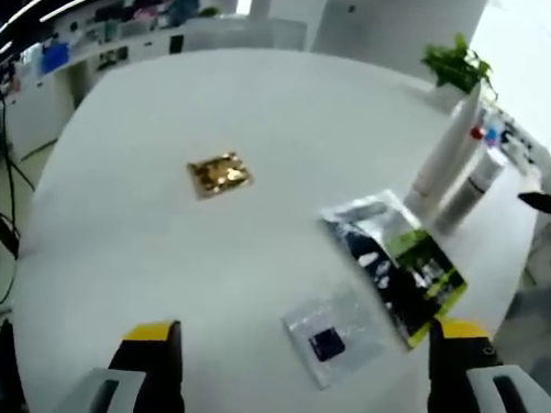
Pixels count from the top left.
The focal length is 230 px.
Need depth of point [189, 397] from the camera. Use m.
roughly 0.110 metres
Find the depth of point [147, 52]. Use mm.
roughly 1434 millimetres
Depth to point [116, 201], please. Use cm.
roughly 21.5 centimetres
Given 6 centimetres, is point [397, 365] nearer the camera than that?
no
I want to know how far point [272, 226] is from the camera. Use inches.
roughly 8.5 inches
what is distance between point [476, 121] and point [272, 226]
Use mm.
roughly 266 millimetres
